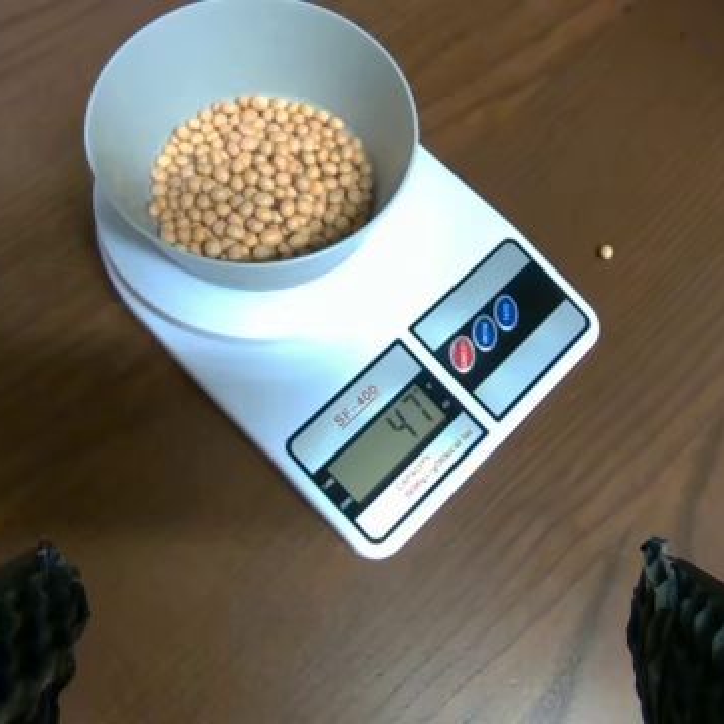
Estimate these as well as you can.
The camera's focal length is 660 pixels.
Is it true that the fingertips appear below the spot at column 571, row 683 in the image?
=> no
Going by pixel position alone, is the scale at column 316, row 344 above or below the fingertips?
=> above
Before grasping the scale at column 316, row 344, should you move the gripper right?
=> no
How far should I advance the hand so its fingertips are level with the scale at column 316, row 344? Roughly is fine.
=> 7 inches
